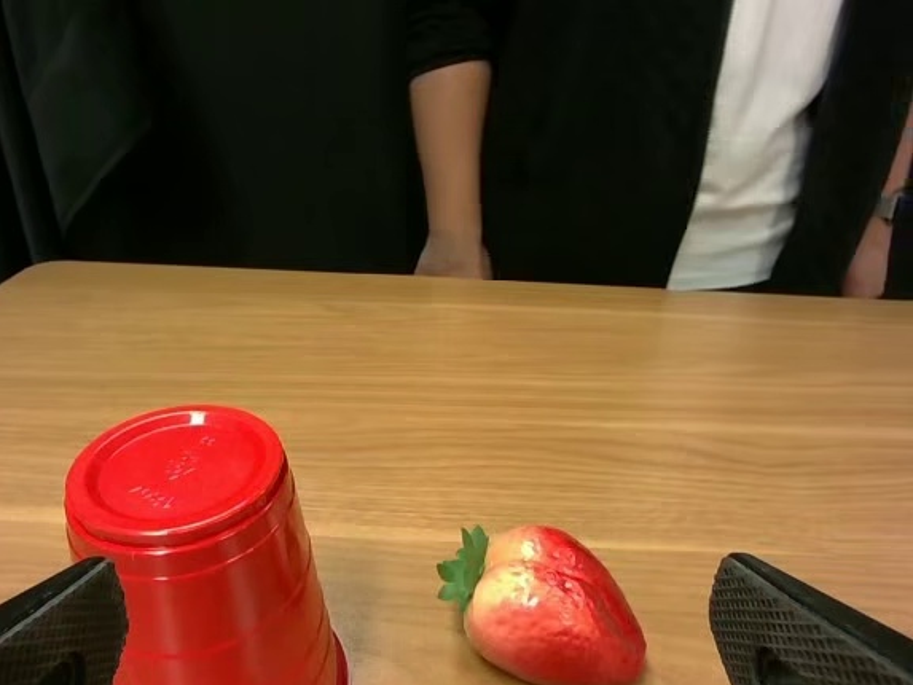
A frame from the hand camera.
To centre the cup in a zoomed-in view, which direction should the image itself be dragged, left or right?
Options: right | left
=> right
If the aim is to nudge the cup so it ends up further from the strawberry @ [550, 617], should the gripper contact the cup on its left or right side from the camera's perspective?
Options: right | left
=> right
